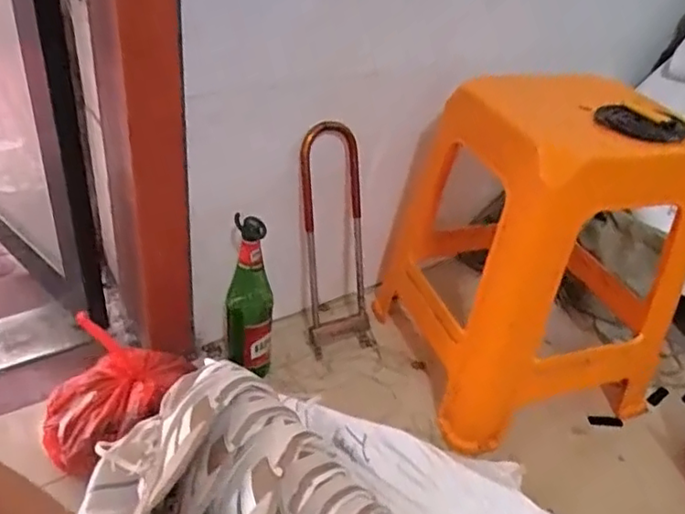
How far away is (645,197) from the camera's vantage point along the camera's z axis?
80.4cm

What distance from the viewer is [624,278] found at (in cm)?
113.9

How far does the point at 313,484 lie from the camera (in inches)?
23.04

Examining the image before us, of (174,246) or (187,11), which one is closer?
(187,11)

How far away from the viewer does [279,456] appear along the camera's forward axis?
0.59 meters

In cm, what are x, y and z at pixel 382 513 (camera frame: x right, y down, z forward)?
(3.8, 24.6, 59.3)

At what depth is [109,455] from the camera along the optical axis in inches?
26.93

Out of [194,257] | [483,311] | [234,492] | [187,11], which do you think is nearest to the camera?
[234,492]

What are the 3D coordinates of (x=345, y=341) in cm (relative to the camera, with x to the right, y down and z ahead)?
(0.4, 14.6, 106.4)

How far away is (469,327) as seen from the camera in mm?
874

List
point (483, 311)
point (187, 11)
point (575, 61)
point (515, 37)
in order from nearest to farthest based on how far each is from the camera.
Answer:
point (187, 11) < point (483, 311) < point (515, 37) < point (575, 61)

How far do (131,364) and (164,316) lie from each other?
1.325 ft

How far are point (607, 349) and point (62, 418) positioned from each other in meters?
0.77

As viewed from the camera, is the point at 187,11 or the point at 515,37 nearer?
the point at 187,11

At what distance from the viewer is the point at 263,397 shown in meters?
0.65

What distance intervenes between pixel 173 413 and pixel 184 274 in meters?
0.58

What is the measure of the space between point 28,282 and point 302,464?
0.73 metres

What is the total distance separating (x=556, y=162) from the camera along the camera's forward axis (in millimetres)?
765

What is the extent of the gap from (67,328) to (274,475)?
575 mm

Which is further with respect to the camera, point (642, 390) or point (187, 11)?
point (642, 390)

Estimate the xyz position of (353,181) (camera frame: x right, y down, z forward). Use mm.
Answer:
(19, -129, 1061)

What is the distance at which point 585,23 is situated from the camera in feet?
4.55

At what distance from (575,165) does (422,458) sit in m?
0.41
